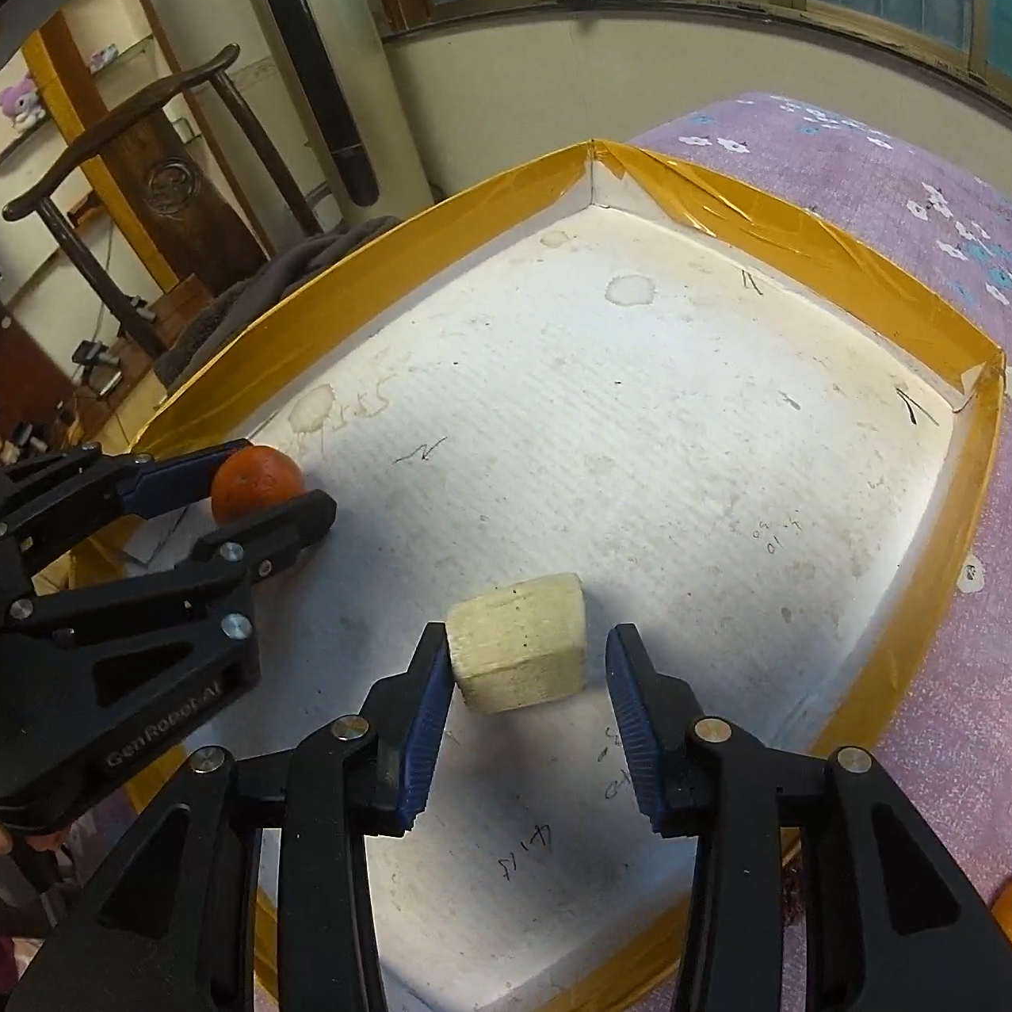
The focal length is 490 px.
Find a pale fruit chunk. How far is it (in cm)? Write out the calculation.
Pixel: (517, 641)
Edge pixels: (451, 657), (585, 632)
Span in the image = √((585 - 451)² + (657 - 632)²) = 136 px
Actual span ≈ 3.1 cm
Distance from the camera = focal length · actual span / span in the image = 490 · 3.1 / 136 = 11.2 cm
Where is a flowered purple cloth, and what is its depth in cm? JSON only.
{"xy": [874, 187], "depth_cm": 23.6}
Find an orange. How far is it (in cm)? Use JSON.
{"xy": [253, 480], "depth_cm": 14.0}
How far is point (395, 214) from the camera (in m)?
1.507
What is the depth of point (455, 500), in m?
0.158
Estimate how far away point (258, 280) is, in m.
0.593
